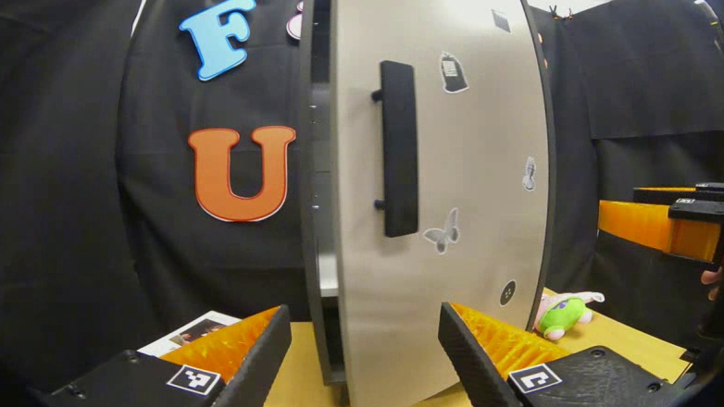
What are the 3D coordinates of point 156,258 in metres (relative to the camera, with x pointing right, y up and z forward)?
(-0.631, -0.208, 0.744)

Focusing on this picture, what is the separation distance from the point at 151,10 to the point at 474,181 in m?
1.196

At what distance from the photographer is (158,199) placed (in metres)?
0.724

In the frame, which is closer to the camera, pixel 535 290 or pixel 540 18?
pixel 535 290

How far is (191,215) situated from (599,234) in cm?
136.0

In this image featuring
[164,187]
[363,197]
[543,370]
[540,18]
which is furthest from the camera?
[540,18]

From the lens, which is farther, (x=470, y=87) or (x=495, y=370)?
(x=470, y=87)

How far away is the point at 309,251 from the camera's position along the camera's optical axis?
348 mm

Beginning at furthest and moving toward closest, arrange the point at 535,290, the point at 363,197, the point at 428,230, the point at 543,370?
the point at 535,290, the point at 428,230, the point at 363,197, the point at 543,370

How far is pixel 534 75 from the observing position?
35.0 centimetres

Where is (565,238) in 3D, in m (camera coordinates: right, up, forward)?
(0.730, -0.160, 0.885)

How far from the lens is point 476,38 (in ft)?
0.947

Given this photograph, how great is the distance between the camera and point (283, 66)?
2.535ft

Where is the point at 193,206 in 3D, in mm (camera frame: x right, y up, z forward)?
(-480, -20, 751)

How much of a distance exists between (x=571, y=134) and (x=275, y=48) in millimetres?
1084

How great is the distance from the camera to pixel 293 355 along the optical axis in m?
0.648

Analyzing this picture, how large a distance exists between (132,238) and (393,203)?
0.867 metres

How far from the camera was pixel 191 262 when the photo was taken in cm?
76.1

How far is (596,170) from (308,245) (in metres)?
1.093

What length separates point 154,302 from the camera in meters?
0.748

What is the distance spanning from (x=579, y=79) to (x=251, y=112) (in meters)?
1.228

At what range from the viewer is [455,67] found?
10.90 inches

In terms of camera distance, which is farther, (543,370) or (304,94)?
(304,94)
